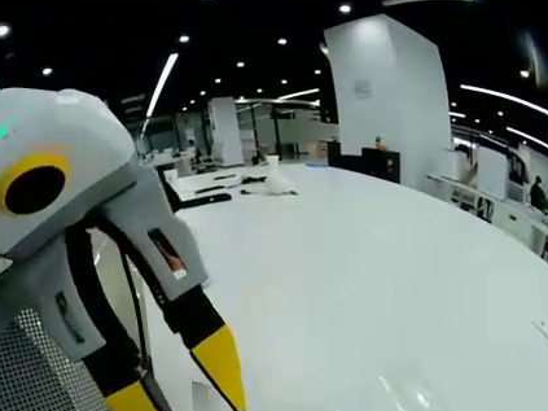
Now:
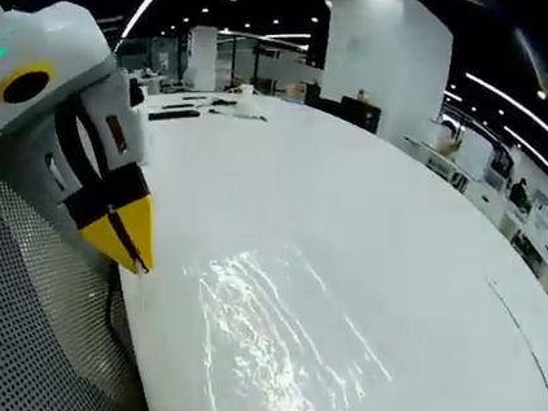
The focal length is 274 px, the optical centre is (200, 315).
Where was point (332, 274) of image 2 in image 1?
[383, 375]
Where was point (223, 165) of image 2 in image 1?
[262, 257]
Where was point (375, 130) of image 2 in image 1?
[398, 177]
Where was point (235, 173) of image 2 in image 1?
[274, 266]
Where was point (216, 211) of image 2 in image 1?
[260, 318]
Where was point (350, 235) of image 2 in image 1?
[398, 320]
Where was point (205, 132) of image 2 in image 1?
[240, 219]
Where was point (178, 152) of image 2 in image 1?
[215, 246]
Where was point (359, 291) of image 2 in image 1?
[412, 388]
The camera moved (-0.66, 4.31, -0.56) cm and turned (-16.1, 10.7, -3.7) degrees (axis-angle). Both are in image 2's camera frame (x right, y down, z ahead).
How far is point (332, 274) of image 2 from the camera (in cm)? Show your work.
Match in image 1: (383, 375)
Lens distortion: too large to triangulate
Depth ≈ 25.5 cm
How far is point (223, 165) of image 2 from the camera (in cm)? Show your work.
Match in image 1: (262, 257)
Lens distortion: too large to triangulate
Depth ≈ 41.1 cm
